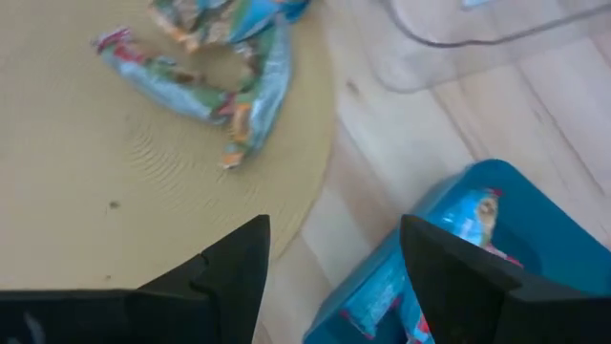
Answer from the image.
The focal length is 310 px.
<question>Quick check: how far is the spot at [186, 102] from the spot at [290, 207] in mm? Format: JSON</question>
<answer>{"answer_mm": 123}</answer>
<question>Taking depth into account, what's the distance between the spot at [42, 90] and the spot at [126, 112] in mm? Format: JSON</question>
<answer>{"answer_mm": 87}</answer>
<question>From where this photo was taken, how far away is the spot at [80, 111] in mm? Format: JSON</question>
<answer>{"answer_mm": 283}</answer>
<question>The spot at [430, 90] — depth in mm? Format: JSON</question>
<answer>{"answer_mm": 263}</answer>
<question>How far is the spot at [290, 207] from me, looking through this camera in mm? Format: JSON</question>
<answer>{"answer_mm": 263}</answer>
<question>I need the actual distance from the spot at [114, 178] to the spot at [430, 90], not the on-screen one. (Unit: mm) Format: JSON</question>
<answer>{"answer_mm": 288}</answer>
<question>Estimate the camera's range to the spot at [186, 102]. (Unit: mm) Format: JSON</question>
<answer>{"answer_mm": 256}</answer>
